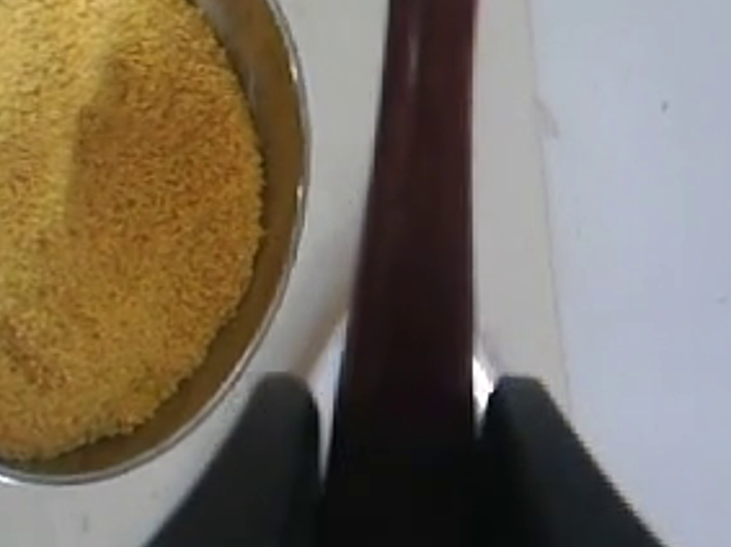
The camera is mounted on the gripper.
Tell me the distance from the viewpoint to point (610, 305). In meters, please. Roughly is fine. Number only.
0.65

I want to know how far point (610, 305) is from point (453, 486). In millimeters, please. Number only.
566

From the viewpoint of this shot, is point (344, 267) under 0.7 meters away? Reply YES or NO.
YES

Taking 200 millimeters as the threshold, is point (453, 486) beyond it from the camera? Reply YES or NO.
NO

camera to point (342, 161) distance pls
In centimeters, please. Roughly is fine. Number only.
49

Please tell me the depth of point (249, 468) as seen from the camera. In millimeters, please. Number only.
99

